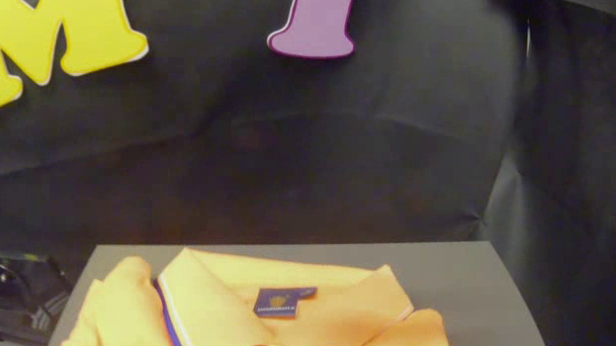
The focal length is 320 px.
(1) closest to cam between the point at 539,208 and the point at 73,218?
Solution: The point at 539,208.
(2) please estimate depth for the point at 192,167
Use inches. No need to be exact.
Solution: 23 inches.
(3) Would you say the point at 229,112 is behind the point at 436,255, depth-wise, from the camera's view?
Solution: Yes.
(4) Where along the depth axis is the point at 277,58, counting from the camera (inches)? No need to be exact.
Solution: 19 inches.
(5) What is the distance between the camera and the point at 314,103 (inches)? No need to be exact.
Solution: 22 inches.
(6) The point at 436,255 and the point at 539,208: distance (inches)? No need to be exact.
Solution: 13 inches.
